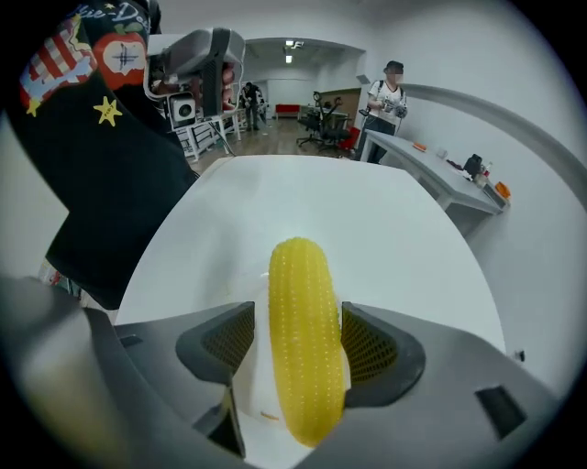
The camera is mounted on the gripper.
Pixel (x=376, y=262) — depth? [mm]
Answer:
Approx. 214mm.
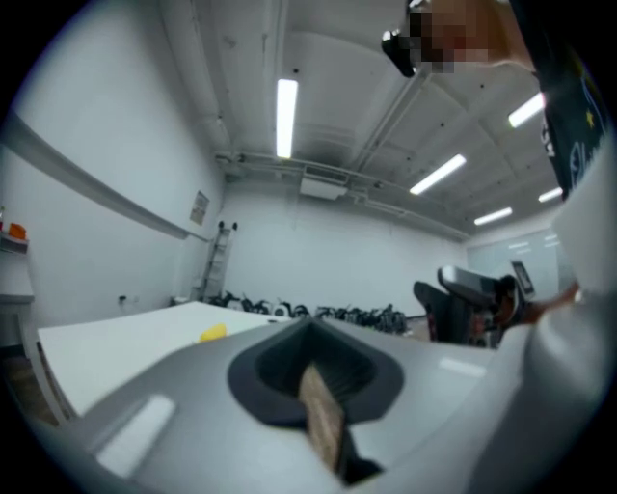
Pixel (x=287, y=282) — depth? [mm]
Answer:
Approx. 3177mm.
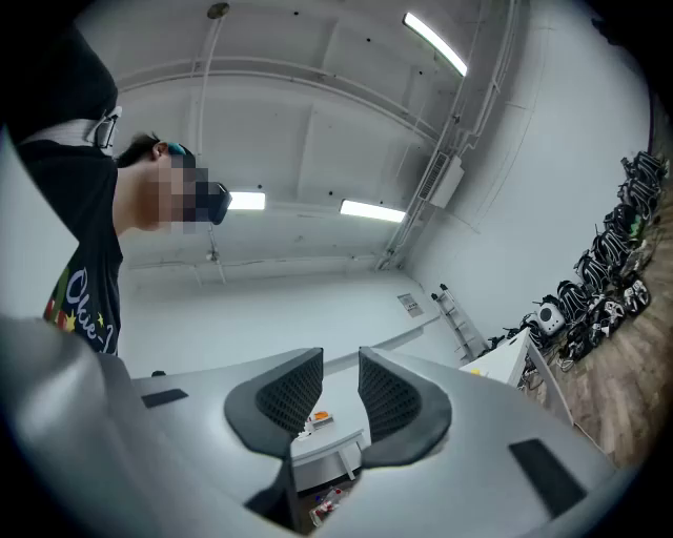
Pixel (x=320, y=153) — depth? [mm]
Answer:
Approx. 2061mm.
